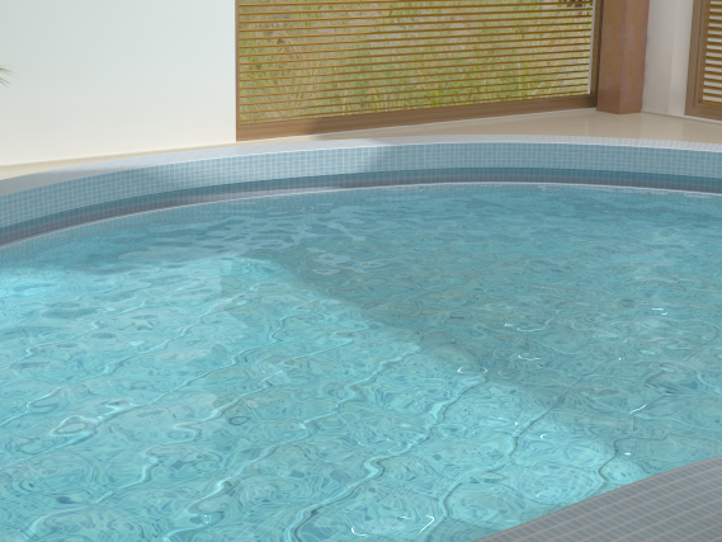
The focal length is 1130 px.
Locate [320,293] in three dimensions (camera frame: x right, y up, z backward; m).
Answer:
(-0.22, -0.12, -6.16)

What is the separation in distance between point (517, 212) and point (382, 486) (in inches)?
171

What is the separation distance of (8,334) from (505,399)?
240cm

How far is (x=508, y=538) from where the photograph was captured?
305 centimetres

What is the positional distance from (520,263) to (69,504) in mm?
3669

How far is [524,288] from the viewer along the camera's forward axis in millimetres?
6334

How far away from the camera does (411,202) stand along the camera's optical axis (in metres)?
8.34

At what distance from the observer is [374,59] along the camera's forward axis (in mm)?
16287

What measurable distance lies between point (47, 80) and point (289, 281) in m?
2.91

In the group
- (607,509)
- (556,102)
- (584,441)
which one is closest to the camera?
(607,509)

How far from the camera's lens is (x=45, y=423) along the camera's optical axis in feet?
14.6

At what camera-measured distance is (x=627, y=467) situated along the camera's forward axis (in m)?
4.24

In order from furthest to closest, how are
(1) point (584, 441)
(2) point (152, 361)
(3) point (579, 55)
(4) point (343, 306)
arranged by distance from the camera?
(3) point (579, 55) → (4) point (343, 306) → (2) point (152, 361) → (1) point (584, 441)

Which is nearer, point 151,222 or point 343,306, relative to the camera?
point 343,306

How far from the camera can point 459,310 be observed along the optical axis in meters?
5.94

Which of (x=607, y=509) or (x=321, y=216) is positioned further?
(x=321, y=216)

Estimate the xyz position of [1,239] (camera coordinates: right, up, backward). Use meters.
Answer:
(-2.29, 0.20, -7.03)

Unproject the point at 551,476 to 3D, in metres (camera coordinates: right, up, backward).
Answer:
(0.68, -0.73, -4.16)

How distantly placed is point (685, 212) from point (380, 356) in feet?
12.3

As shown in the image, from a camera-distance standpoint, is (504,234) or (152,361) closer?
(152,361)

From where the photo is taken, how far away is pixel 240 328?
559cm

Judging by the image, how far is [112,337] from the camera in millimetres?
5417

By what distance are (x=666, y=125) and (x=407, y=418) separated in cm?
662
